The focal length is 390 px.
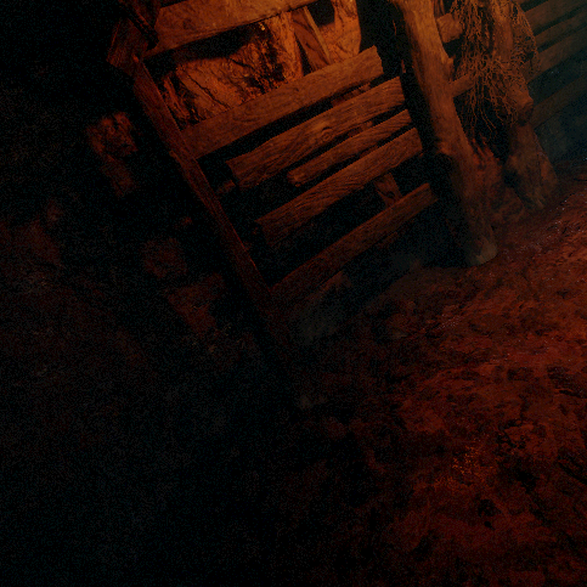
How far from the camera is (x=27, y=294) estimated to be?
268 centimetres

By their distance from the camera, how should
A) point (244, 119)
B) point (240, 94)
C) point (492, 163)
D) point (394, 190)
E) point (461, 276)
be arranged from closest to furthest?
point (244, 119) → point (240, 94) → point (394, 190) → point (461, 276) → point (492, 163)

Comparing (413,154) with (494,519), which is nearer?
(494,519)

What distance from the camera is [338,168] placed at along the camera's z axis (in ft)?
13.7

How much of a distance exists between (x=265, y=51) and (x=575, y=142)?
218 inches

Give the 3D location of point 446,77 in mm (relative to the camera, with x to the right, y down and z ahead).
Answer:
(1415, -1982, 3711)

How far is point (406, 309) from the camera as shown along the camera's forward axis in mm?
3946

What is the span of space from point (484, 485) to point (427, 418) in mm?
598

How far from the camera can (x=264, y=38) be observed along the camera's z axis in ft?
10.4

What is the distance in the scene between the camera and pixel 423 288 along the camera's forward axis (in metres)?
4.37

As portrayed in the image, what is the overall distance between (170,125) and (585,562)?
314 centimetres

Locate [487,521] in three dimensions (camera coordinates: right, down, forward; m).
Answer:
(0.94, 1.10, 1.82)

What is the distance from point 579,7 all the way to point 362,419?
618cm

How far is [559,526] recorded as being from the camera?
170cm

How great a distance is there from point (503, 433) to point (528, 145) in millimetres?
3615

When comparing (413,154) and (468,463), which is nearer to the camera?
(468,463)

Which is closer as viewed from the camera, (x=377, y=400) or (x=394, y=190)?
(x=377, y=400)

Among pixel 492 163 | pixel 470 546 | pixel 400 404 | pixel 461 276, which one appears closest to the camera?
pixel 470 546

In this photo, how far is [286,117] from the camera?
3.21 meters

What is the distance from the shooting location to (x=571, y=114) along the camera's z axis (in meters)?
6.14

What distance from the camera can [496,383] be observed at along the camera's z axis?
2560 mm

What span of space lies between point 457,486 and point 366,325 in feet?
7.69

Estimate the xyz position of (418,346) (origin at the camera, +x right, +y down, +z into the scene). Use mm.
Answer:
(1100, 478, 3395)
